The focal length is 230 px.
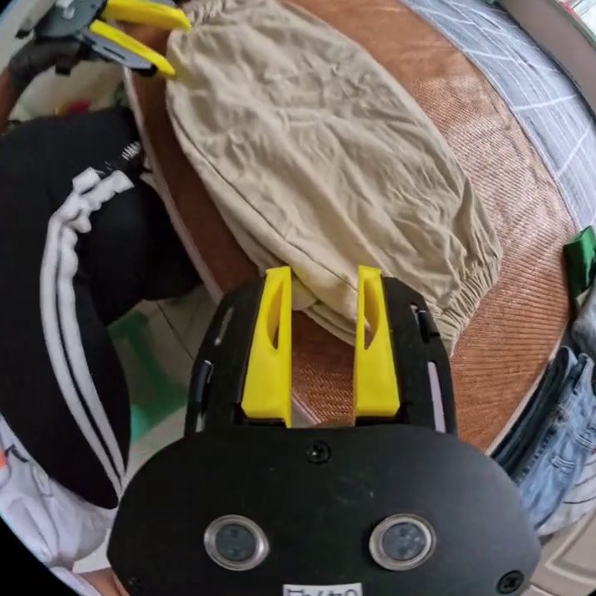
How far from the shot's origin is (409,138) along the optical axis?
0.196 meters

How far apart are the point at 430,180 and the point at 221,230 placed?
21.7 centimetres

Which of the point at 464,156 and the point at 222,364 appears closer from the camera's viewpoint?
the point at 222,364

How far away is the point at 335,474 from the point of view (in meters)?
0.044

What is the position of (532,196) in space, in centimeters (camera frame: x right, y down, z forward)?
(40.7, -16.9, 24.9)

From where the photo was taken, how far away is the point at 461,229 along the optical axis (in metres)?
0.202

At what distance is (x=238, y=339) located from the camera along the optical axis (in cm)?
8.4

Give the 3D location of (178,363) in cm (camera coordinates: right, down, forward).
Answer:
(-37.3, 20.4, 67.7)

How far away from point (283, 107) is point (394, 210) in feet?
0.518

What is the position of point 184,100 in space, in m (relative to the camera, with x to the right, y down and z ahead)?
(-0.130, -0.200, 0.179)

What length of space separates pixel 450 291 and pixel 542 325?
9.97 inches

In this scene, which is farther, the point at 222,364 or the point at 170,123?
the point at 170,123

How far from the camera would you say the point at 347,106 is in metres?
0.200

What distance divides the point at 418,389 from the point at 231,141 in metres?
0.235

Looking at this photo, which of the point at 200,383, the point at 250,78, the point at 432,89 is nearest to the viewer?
the point at 200,383

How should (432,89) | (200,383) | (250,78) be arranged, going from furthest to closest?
(432,89) > (250,78) > (200,383)

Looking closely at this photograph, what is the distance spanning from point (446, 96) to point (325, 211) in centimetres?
32.1

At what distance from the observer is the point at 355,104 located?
0.199 metres

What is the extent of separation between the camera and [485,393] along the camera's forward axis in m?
0.228

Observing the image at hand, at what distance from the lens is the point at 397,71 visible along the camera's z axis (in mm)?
225

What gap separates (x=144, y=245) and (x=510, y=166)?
53.8 cm

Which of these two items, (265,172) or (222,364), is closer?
(222,364)

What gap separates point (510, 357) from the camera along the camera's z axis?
0.233 meters
